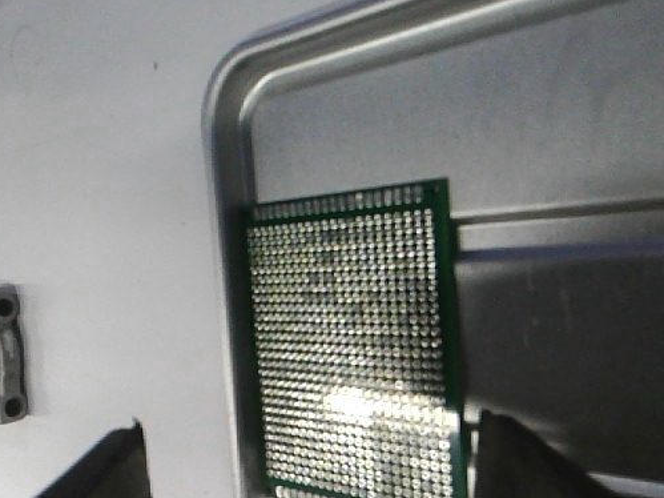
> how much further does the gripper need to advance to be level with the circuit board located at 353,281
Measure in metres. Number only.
0.047
